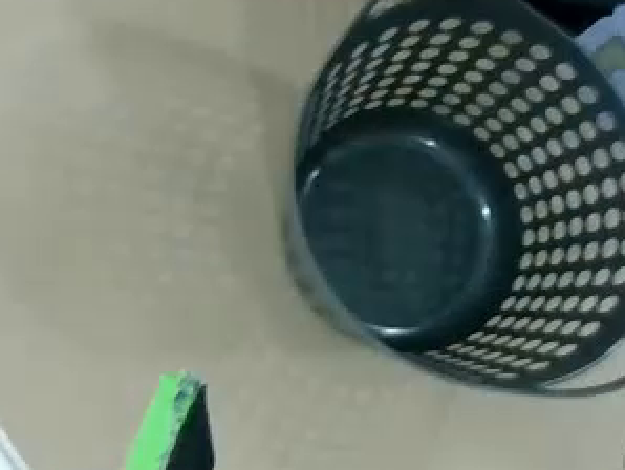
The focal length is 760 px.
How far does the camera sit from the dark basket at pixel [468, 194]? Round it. 65 cm
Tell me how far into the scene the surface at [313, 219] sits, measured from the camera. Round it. 62 cm
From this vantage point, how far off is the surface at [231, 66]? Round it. 63 cm
